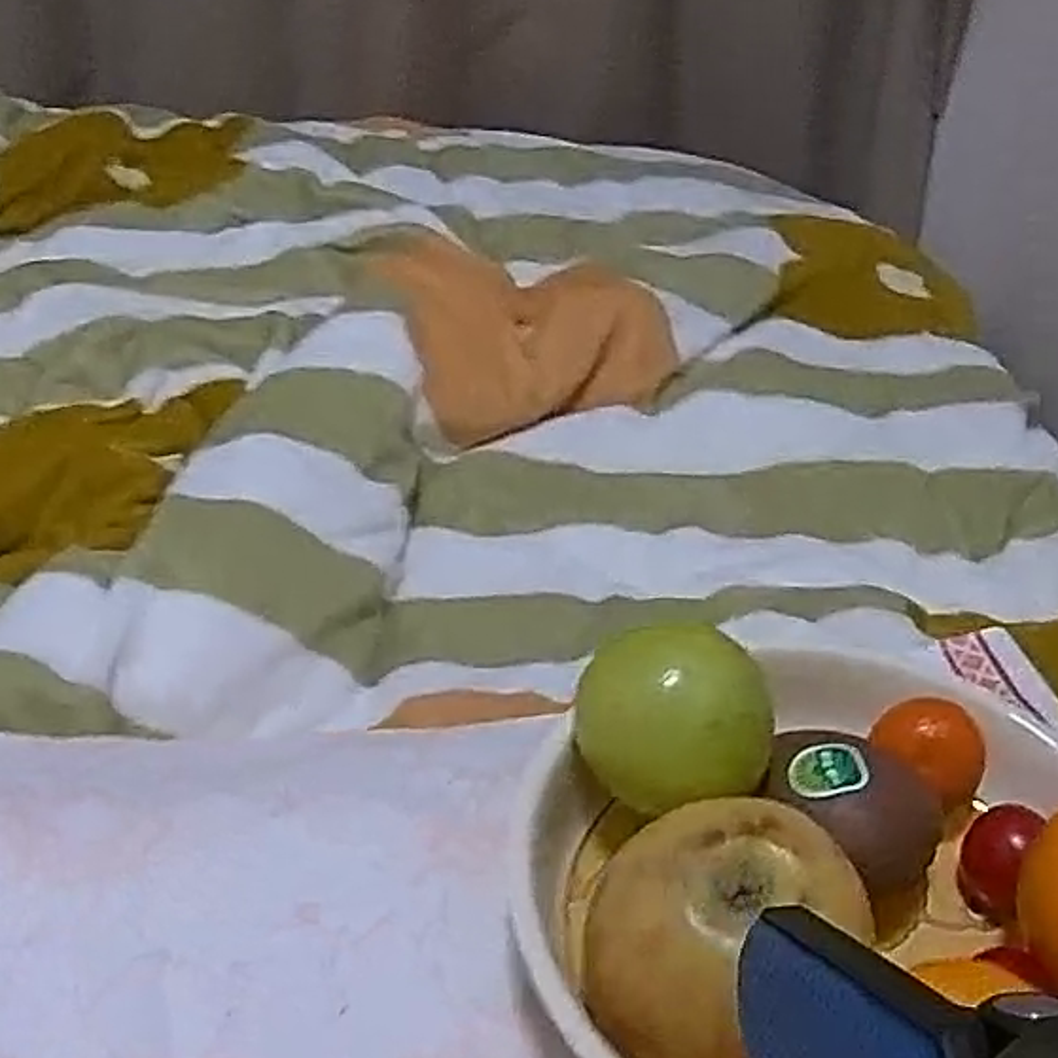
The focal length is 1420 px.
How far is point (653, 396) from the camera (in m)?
0.945
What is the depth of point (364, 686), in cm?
71.9
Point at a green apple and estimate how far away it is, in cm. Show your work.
Location: (674, 705)
Opposite edges: (574, 740), (768, 691)
Apparent size = sqrt((768 - 574)**2 + (740 - 691)**2) = 200 px
Real size ~ 5.3 cm
Distance from the camera = focal length * real size / apparent size = 1420 * 5.3 / 200 = 37.6 cm
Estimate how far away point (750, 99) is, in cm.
144.2
